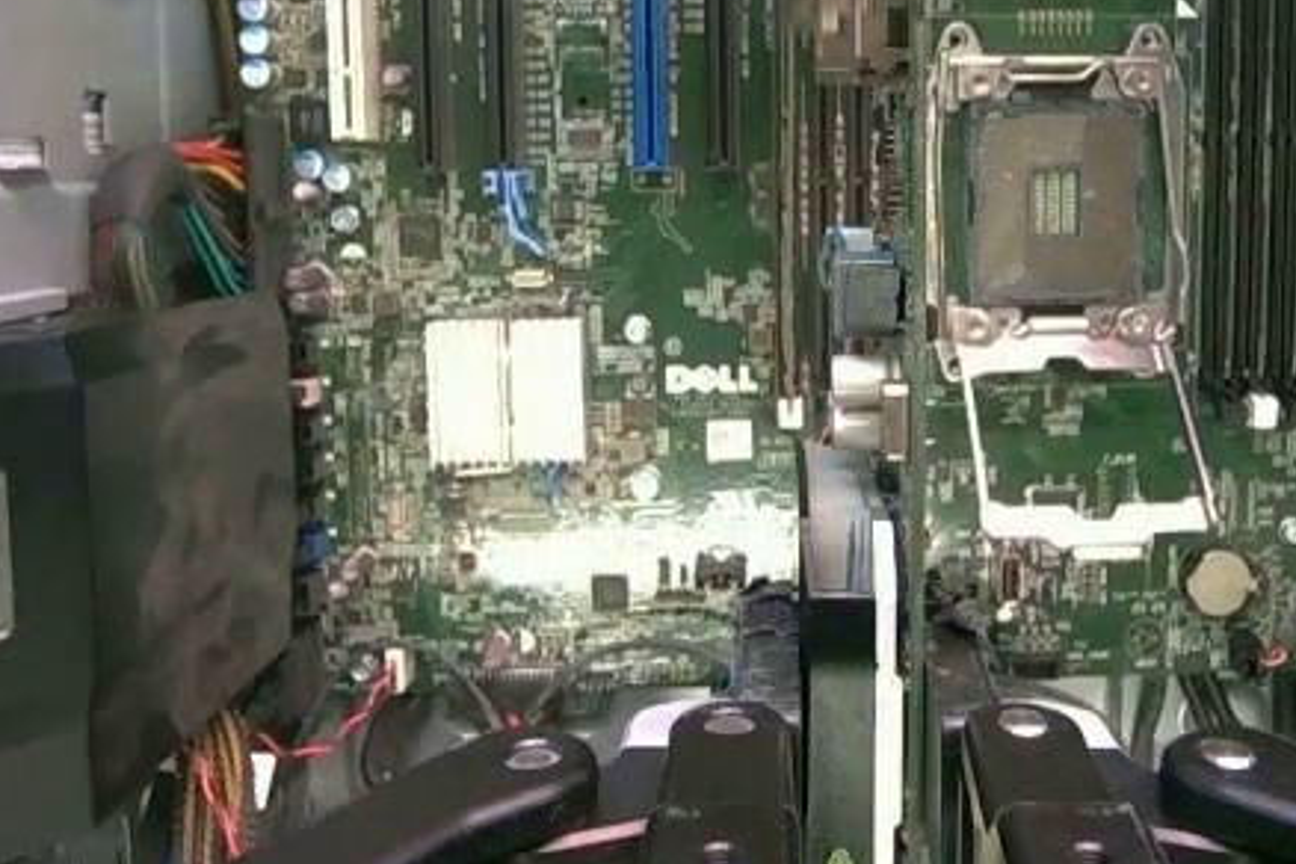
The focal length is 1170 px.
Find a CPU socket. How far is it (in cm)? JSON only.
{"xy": [1057, 149], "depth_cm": 33.5}
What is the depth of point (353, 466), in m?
0.336
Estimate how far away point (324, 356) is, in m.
0.333
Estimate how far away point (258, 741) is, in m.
0.299
